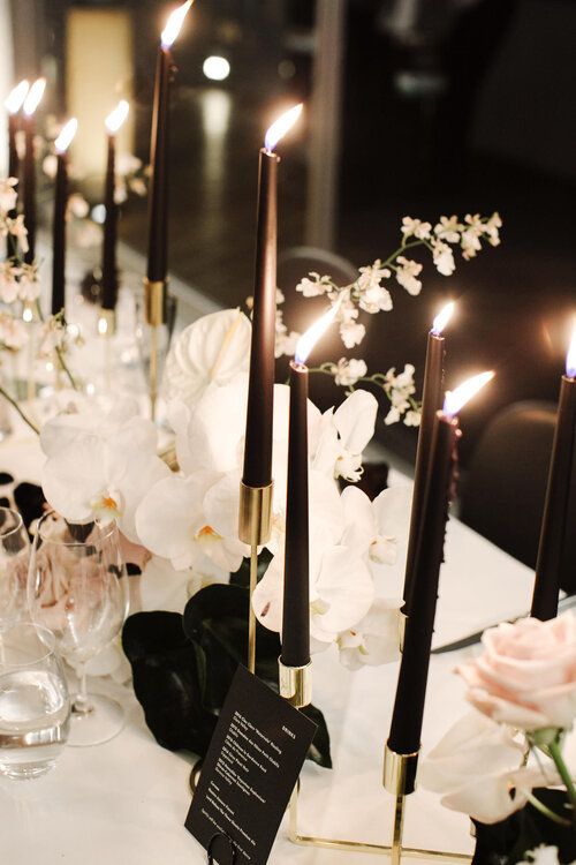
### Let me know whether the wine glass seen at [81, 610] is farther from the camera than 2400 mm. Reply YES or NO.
NO

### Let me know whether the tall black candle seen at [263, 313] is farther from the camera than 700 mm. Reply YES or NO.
YES

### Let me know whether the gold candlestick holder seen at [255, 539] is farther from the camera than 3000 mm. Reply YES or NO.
NO

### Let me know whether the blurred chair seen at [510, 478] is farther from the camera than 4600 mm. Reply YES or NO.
NO

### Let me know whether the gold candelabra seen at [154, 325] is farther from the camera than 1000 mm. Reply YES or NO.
YES

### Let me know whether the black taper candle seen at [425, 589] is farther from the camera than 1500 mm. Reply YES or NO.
NO

